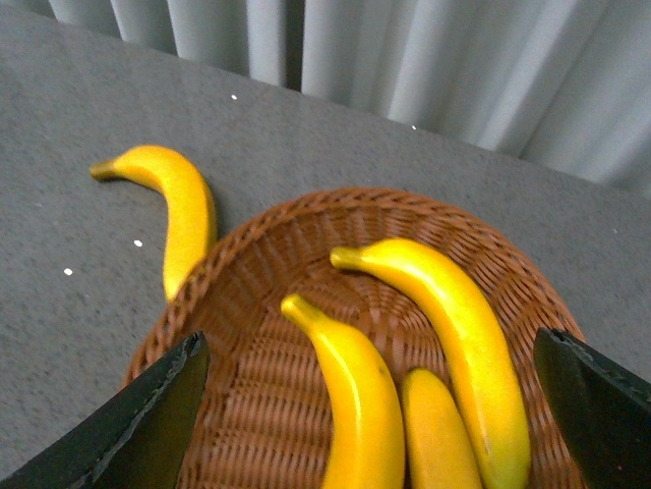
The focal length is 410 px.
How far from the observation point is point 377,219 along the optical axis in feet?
1.030

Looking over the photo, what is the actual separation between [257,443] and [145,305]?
5.35 inches

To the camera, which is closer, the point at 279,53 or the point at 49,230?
the point at 49,230

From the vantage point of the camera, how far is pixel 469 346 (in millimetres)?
262

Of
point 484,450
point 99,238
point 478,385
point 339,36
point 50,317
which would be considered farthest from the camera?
point 339,36

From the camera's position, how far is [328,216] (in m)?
0.305

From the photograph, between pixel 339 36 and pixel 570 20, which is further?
pixel 339 36

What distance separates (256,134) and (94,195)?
0.173 meters

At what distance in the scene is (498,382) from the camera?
0.246 meters

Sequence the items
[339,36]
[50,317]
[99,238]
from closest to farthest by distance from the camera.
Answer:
[50,317] → [99,238] → [339,36]

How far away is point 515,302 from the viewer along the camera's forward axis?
0.281 m

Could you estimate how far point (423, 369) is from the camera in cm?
26.4

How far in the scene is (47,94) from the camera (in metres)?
0.451

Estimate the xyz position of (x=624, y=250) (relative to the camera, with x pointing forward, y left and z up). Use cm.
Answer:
(38.9, -28.9, -0.1)

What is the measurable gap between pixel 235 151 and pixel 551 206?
334mm

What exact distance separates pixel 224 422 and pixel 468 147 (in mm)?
384

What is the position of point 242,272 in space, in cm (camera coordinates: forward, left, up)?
(27.9, 5.8, -1.6)

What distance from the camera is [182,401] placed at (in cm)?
8.6

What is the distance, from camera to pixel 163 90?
0.476 meters

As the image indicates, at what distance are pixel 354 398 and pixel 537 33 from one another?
39.0 centimetres

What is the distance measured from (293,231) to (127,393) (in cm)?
22.6

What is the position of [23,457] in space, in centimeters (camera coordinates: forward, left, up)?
(24.0, 18.1, -12.5)
